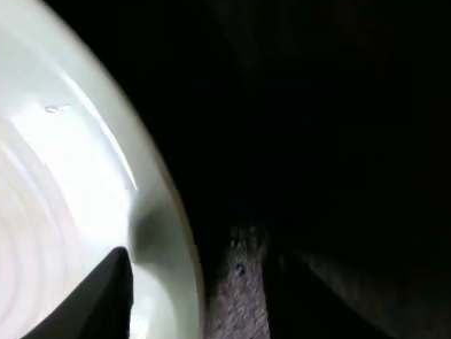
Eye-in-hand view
| the dark tray at (375, 69) depth along approach from the fingertips (cm) | 2.1 |
| the dark tray at (375, 69) horizontal side vs hand | right |
